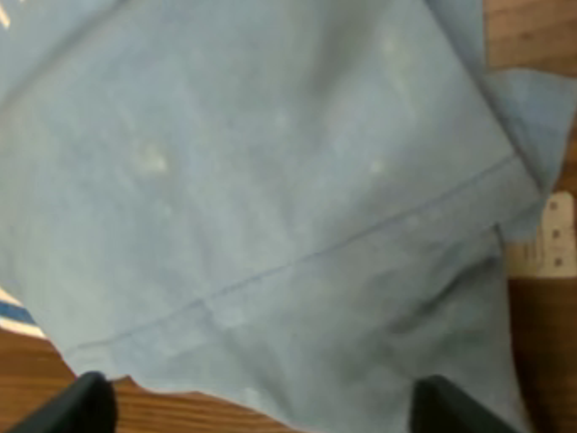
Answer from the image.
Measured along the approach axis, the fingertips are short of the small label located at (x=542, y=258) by 3.1 inches.
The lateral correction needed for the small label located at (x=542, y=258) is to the right.
